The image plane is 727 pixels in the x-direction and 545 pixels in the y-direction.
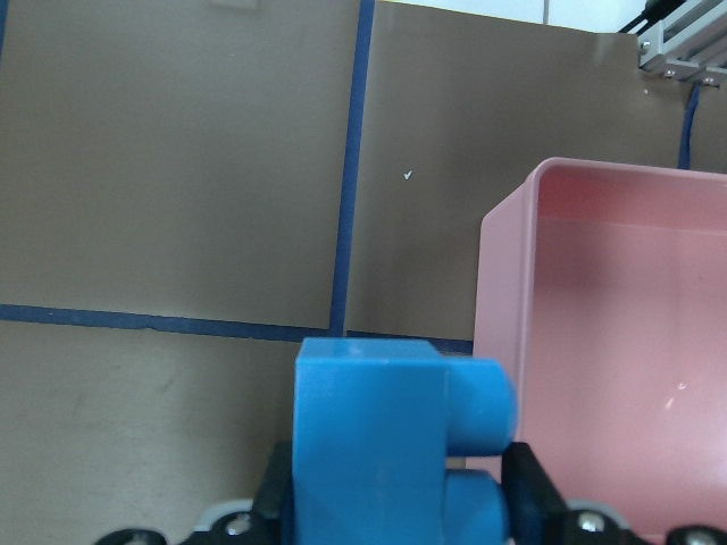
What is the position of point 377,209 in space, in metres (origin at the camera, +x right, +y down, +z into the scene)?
(0.008, -0.045, 0.366)

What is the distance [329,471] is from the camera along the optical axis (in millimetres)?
126

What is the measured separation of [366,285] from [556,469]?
183 millimetres

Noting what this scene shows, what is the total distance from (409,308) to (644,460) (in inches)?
7.89

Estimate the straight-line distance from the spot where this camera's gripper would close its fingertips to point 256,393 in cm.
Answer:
20.9

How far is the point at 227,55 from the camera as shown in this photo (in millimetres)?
360

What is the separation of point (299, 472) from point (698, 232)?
1.237 ft

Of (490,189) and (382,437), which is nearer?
(382,437)

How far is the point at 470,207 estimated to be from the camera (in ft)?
1.224

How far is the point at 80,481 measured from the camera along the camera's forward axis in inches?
13.15

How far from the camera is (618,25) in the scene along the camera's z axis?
1.329 feet

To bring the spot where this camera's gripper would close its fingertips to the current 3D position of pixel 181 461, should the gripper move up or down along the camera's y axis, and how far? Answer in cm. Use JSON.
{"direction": "down", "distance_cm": 6.4}

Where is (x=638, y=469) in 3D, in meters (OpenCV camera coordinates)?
(0.193, 0.138, 0.373)

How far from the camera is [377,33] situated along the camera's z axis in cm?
37.3

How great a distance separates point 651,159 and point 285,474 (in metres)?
0.373

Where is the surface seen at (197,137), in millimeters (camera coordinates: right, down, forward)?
(-114, -92, 355)

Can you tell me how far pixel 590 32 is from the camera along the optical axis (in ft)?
1.284

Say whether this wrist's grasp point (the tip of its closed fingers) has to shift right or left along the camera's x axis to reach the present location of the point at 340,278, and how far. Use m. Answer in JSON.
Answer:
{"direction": "left", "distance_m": 0.030}

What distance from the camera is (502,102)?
0.381 metres

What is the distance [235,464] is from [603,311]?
10.82 inches

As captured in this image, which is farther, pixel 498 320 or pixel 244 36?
pixel 244 36

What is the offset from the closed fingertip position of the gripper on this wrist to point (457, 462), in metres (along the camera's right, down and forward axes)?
(0.017, 0.004, 0.012)

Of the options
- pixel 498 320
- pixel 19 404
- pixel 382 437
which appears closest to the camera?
pixel 382 437

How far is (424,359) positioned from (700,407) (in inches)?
13.67

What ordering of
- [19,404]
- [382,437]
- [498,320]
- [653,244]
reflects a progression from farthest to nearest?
[653,244] > [19,404] > [498,320] > [382,437]

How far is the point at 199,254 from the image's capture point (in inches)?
13.80

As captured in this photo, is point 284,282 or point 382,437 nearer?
point 382,437
